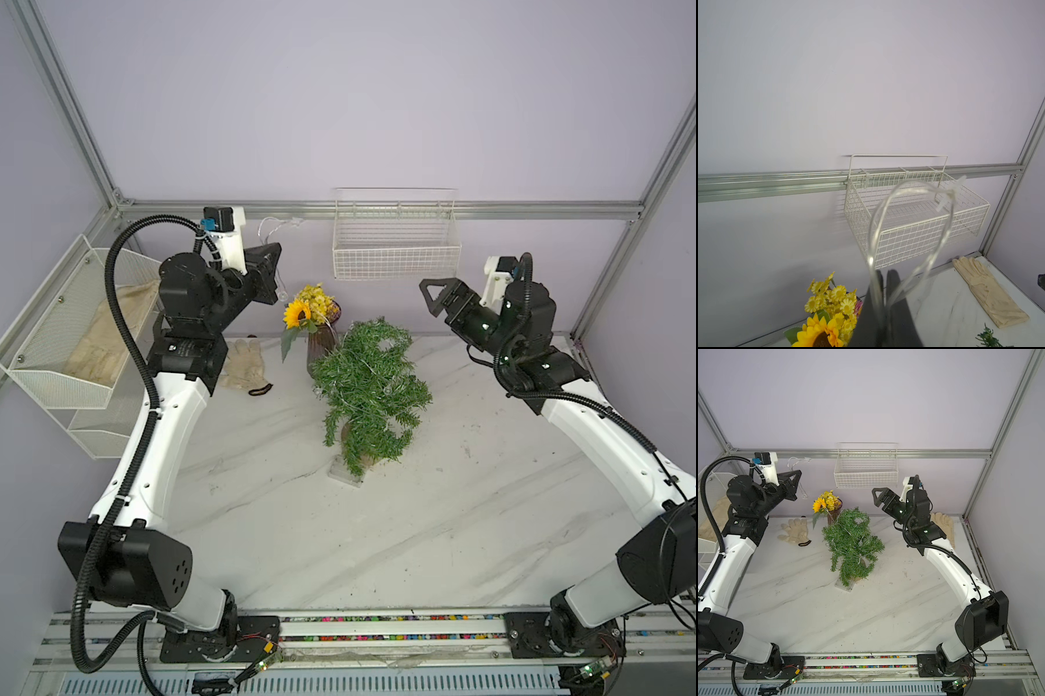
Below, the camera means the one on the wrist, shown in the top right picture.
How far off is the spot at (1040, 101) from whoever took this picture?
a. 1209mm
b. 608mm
b.
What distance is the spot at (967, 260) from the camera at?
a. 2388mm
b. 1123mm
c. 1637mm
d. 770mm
d.
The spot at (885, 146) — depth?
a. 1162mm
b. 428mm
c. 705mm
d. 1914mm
b.
